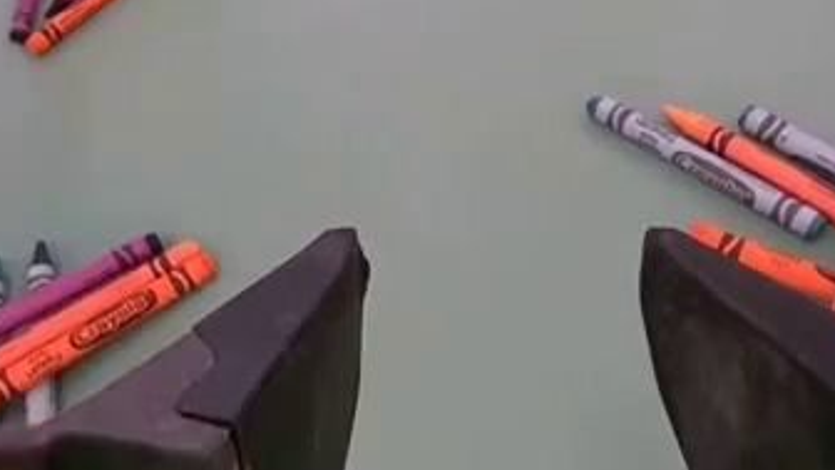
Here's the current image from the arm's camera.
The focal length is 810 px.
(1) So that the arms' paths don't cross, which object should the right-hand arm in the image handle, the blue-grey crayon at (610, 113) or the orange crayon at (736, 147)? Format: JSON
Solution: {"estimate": "the orange crayon"}
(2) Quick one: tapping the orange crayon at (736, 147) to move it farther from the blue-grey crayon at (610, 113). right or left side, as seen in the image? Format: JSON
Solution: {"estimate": "left"}
